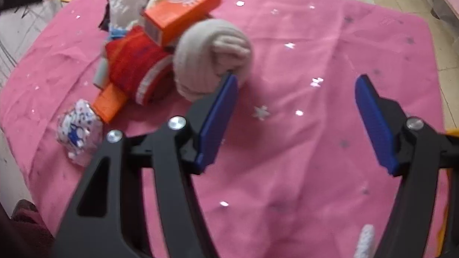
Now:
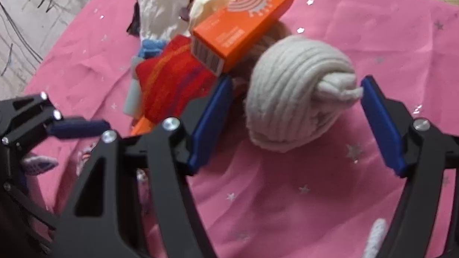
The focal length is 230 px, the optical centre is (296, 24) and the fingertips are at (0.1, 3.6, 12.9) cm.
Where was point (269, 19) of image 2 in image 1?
[198, 9]
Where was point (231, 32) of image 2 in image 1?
[168, 15]
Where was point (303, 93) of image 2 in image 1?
[203, 47]
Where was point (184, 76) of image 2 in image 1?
[138, 50]
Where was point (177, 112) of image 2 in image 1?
[132, 75]
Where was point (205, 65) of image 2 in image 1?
[153, 39]
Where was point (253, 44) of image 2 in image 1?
[186, 27]
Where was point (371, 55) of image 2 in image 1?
[283, 41]
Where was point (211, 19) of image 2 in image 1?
[156, 7]
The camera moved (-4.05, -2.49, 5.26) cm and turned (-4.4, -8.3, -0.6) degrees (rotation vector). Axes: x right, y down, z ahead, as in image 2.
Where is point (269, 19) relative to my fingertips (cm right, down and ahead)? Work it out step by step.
In image 1: (198, 9)
Lens distortion: too large to triangulate
Depth by eye ≈ 14.1 cm
Right of the camera = (x - centre x) × depth / focal length = (269 - 296) × 14.1 / 230 = -1.7 cm
Down from the camera = (y - centre y) × depth / focal length = (19 - 24) × 14.1 / 230 = -0.3 cm
Offset = (right, down, depth) - fingertips = (-1.7, -0.3, 14.1) - (0.1, 3.6, 12.9) = (-1.8, -3.9, 1.2) cm
Would the fingertips close on that exact spot? no
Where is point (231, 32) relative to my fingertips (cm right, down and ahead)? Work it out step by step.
In image 1: (168, 15)
Lens distortion: large, but it has little effect on this depth
Without the rotation = (168, 15) rotated by (4.4, 8.3, 0.6) degrees = (208, -3)
Parallax in y = -3 - 32 = -35 px
Pixels from centre = -3 - 24 = -27 px
Depth = (focal length × move down - pixels from centre × move ahead) / parallax = (230 × (-2.49) - (-27) × 5.26) / (-35) = (-572.7 - (-142.02)) / (-35) = -430.68 / (-35) = 12.3 cm
Right of the camera = (x - centre x) × depth / focal length = (231 - 296) × 12.3 / 230 = -3.5 cm
Down from the camera = (y - centre y) × depth / focal length = (32 - 24) × 12.3 / 230 = 0.4 cm
Offset = (right, down, depth) - fingertips = (-3.5, 0.4, 12.3) - (0.1, 3.6, 12.9) = (-3.6, -3.2, -0.6) cm
Would the fingertips close on that exact spot? no
